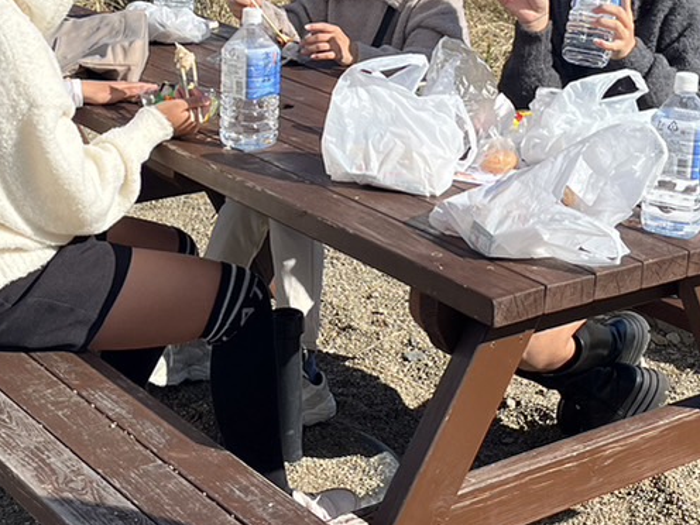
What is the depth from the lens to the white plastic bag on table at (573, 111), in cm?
304.1
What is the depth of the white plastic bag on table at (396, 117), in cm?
304.1
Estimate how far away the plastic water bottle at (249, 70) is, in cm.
332.6
